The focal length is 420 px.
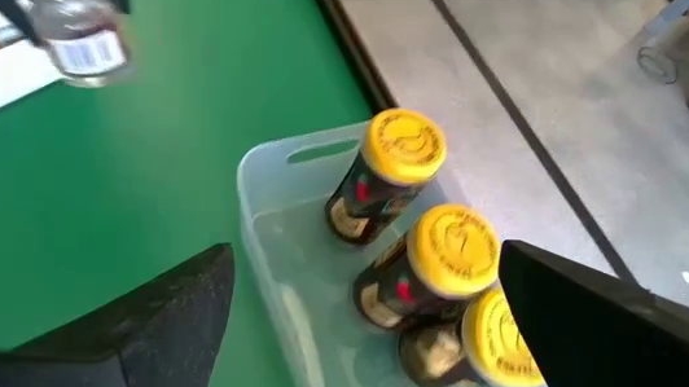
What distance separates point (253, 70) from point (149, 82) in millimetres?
93

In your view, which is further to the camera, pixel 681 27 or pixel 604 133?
pixel 681 27

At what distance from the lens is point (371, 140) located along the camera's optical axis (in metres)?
0.25

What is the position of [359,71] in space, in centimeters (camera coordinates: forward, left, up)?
(41.2, -1.4, 12.0)

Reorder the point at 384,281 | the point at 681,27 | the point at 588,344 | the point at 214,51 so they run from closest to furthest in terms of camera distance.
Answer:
the point at 588,344, the point at 384,281, the point at 214,51, the point at 681,27

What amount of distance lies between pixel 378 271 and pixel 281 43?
0.859ft

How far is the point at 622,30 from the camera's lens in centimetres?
242.9

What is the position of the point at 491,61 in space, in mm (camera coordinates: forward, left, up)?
(1930, -664, 601)

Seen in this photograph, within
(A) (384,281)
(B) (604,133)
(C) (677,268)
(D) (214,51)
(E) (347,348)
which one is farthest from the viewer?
(B) (604,133)

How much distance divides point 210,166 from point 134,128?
0.07 m

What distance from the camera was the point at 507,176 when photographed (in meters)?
1.62

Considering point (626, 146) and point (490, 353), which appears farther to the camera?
point (626, 146)

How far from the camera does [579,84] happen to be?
6.735 feet

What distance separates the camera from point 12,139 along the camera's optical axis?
29.3 cm

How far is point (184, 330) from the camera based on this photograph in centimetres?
7.7

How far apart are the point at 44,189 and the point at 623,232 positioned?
191.8 cm

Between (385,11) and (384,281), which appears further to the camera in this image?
(385,11)

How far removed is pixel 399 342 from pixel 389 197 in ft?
0.34

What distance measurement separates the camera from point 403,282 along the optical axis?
24.1 centimetres

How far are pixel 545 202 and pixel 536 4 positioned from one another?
127.5 cm

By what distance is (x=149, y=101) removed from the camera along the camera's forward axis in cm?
34.3

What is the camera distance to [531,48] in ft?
6.81

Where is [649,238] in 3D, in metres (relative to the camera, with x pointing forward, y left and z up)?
(1.717, -1.211, -0.180)
